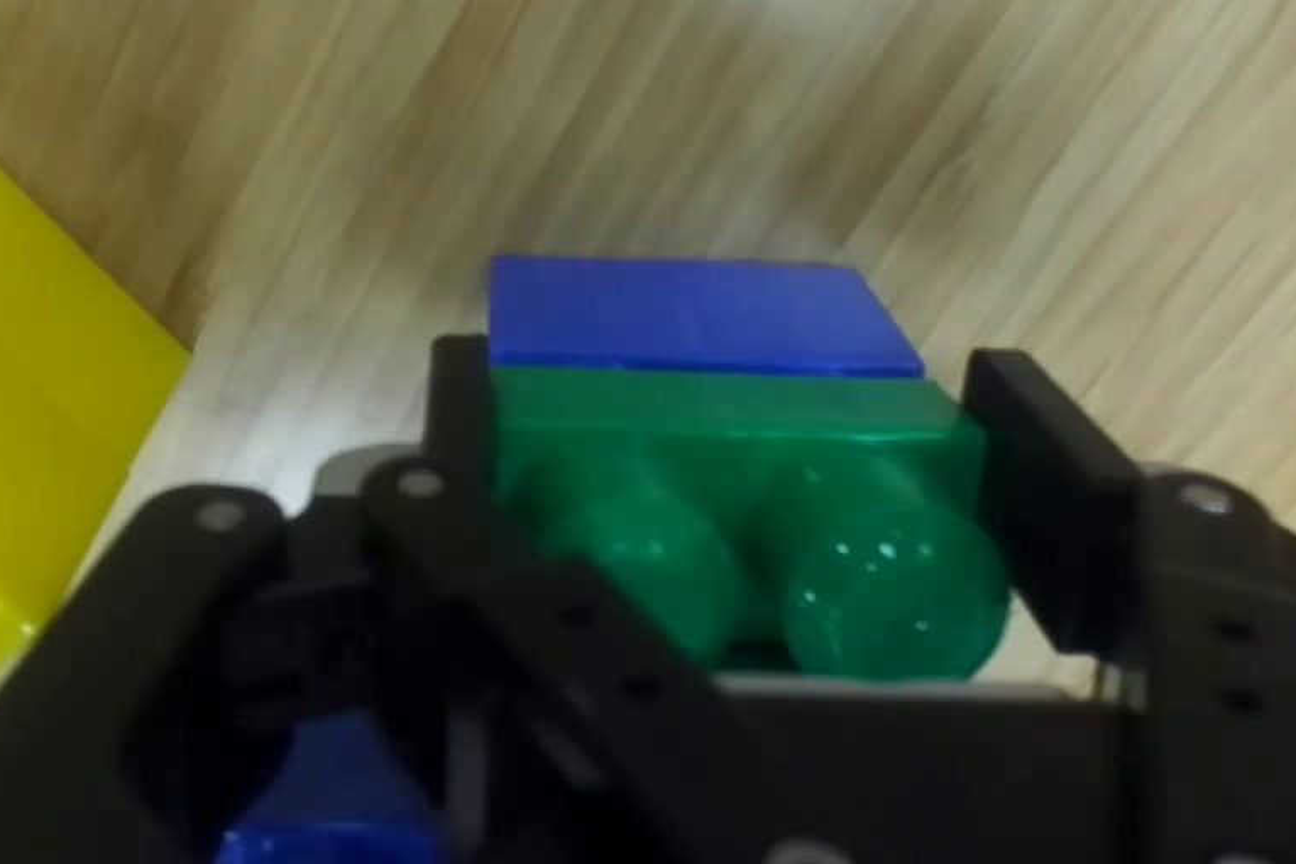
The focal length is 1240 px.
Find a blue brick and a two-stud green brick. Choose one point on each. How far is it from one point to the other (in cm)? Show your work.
Blue brick: pixel (694, 317), depth ≈ 18.1 cm
Two-stud green brick: pixel (762, 497), depth ≈ 14.7 cm
Gap across the image ≈ 2.0 cm
Depth gap = 18.1 - 14.7 = 3.4 cm
Straight-line distance = √(gap across the image² + depth gap²) = √(2.0² + 3.4²) = 3.9 cm
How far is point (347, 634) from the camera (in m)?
0.116
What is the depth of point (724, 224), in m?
0.209
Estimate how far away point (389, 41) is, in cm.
19.5
